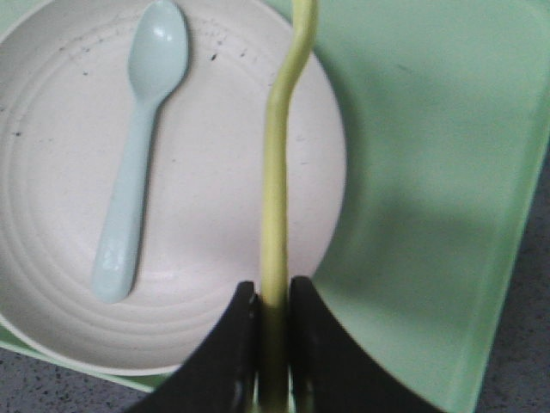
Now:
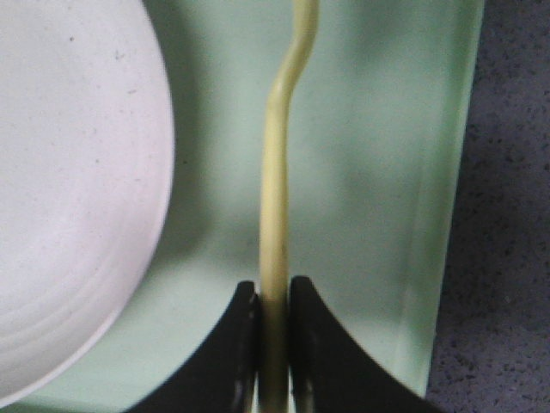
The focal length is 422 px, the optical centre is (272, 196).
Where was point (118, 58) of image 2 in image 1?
[298, 140]
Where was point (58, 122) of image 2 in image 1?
[244, 174]
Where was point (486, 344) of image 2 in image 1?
[516, 383]
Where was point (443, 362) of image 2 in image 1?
[484, 393]
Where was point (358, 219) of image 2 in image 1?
[437, 276]
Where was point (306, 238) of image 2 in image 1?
[398, 283]
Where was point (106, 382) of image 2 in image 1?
hidden
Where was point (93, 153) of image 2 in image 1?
hidden
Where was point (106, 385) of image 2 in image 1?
hidden
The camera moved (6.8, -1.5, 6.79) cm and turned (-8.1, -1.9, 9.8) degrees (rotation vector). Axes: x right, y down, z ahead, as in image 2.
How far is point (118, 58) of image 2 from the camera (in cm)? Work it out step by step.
Same point in image 1: (298, 140)
Lens distortion: small
Corrected for the turn = (298, 140) rotated by (8.1, 1.9, -9.8) degrees = (298, 73)
Disparity in x = 298 − 118 = 180 px
Pixels from centre = 298 − 272 = 26 px
Depth = (focal length × move right − pixels from centre × move ahead) / disparity = (422 × 6.8 − 26 × 6.79) / 180 = (2869.6 − 176.54) / 180 = 2693.06 / 180 = 15.0 cm
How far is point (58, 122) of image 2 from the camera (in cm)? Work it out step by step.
Same point in image 1: (244, 174)
Lens distortion: small
Corrected for the turn = (244, 174) rotated by (8.1, 1.9, -9.8) degrees = (249, 118)
Disparity in x = 249 − 58 = 191 px
Pixels from centre = 249 − 272 = -23 px
Depth = (focal length × move right − pixels from centre × move ahead) / disparity = (422 × 6.8 − (-23) × 6.79) / 191 = (2869.6 − (-156.17)) / 191 = 3025.77 / 191 = 15.8 cm
